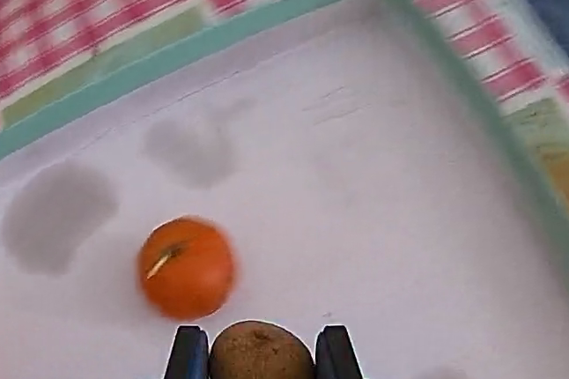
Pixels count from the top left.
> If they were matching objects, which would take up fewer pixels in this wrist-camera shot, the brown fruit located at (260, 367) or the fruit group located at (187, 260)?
The fruit group
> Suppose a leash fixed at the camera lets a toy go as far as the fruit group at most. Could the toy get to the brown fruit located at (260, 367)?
Yes
